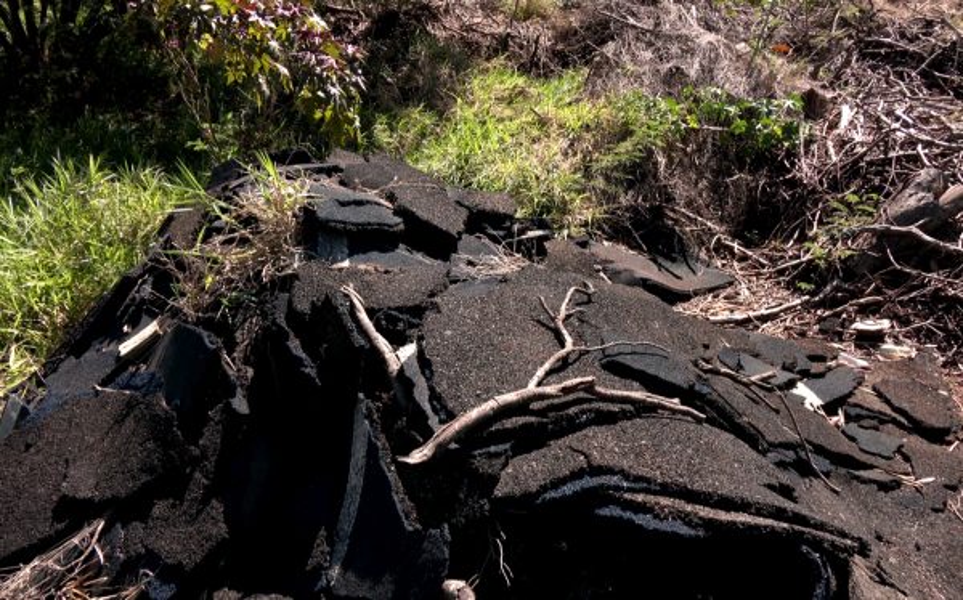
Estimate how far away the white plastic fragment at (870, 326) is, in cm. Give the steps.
Edges: (849, 328), (891, 328)
Physical size ≈ 20.9 cm
Size in pixels = 891 − 849 = 42 px
Focal length ≈ 760 px
Depth = focal length × physical size ÷ size in pixels = 760 × 20.9 ÷ 42 = 378.2 cm
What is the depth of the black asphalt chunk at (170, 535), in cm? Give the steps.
Edges: (124, 535), (228, 535)
Physical size ≈ 34.8 cm
Size in pixels = 228 − 124 = 104 px
Depth = focal length × physical size ÷ size in pixels = 760 × 34.8 ÷ 104 = 254.3 cm
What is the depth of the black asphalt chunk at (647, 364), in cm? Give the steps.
Edges: (602, 350), (694, 386)
Physical size ≈ 33.7 cm
Size in pixels = √((694 − 602)² + (386 − 350)²) = 99 px
Depth = focal length × physical size ÷ size in pixels = 760 × 33.7 ÷ 99 = 258.7 cm
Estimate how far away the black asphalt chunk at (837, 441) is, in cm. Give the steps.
Edges: (789, 399), (903, 470)
Physical size ≈ 47.8 cm
Size in pixels = √((903 − 789)² + (470 − 399)²) = 134 px
Depth = focal length × physical size ÷ size in pixels = 760 × 47.8 ÷ 134 = 271.1 cm
